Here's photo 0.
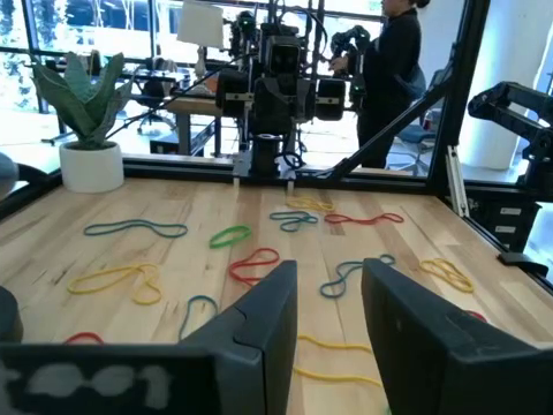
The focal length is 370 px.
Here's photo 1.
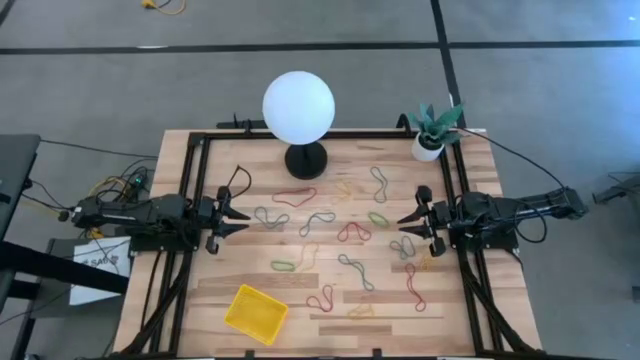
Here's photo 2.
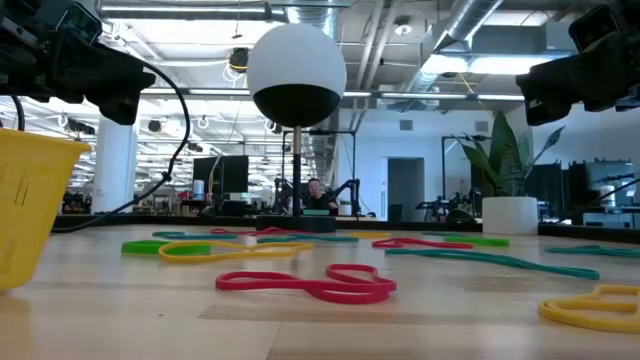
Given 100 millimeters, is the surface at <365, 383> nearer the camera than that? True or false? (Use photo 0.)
False
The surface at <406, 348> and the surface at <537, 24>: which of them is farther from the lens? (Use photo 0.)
surface at <537, 24>
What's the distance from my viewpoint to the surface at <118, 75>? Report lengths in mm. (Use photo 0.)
604
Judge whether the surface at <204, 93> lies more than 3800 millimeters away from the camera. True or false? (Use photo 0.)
False
